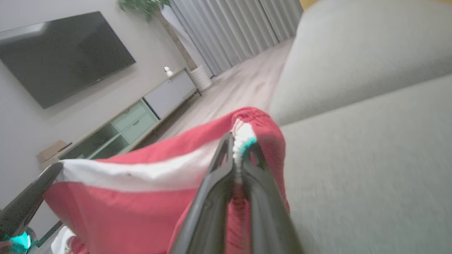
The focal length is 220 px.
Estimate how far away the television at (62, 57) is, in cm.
212.8
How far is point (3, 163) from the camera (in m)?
1.59
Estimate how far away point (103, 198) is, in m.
0.21
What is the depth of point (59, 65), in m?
2.04
